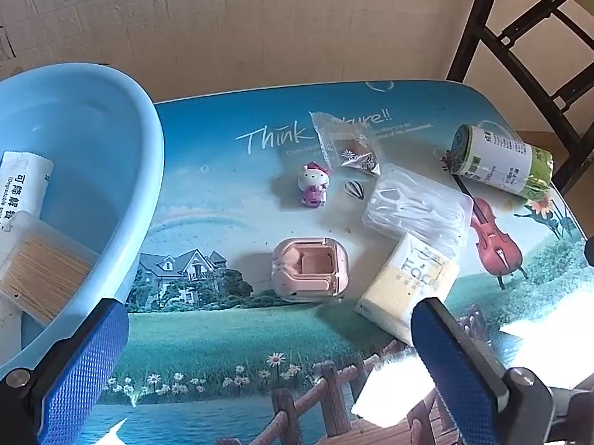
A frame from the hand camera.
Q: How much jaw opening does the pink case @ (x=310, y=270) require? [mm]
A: I'd put it at 48 millimetres.
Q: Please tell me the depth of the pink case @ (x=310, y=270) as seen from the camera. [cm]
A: 22.2 centimetres or so.
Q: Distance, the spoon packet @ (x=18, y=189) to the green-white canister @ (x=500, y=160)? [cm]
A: It's about 40.8 centimetres.
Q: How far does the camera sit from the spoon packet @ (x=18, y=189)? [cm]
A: Depth: 24.9 centimetres.
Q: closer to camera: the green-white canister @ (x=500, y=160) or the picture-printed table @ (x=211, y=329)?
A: The picture-printed table is the nearer one.
